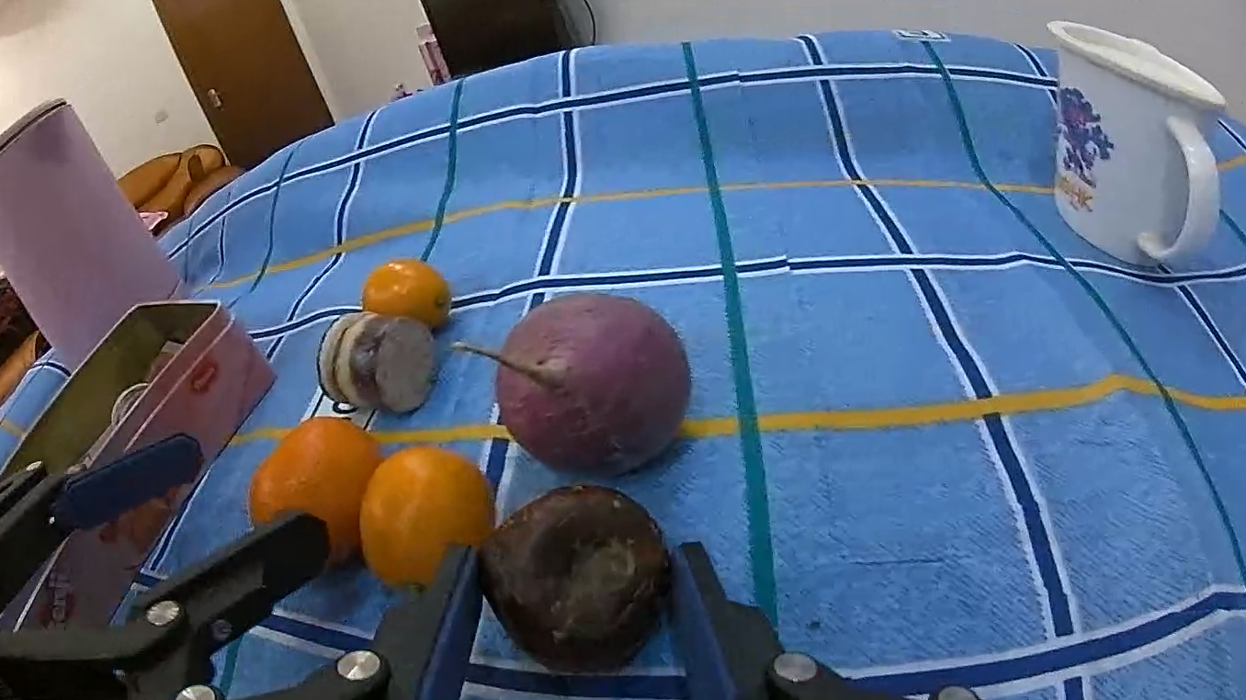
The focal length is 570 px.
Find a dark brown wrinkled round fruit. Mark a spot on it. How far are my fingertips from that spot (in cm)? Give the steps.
Where the fingertips would meet: at (576, 568), depth: about 12.9 cm
Dark brown wrinkled round fruit: at (577, 574), depth: about 11.0 cm
Forward = object depth - fingertip depth = 11.0 - 12.9 = -1.9 cm
Right of the fingertips: about 0.0 cm
Down from the fingertips: about -0.4 cm
Straight-line distance = sqrt(forward^2 + right^2 + down^2) = sqrt((-1.9)^2 + 0.0^2 + (-0.4)^2) = 1.9 cm
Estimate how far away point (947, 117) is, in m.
0.23
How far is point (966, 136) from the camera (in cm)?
22.5
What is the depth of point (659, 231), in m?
0.24
